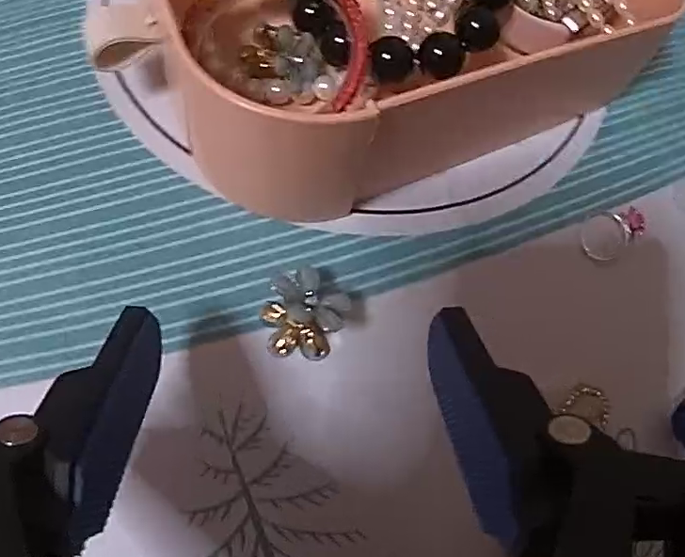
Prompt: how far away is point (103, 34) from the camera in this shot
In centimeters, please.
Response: 13.6 centimeters

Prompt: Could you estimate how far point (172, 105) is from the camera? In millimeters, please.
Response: 166 millimeters

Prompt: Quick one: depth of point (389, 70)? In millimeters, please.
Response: 158 millimeters

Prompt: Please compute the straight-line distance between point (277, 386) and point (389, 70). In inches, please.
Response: 3.7 inches

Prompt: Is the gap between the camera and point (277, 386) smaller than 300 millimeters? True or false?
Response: true

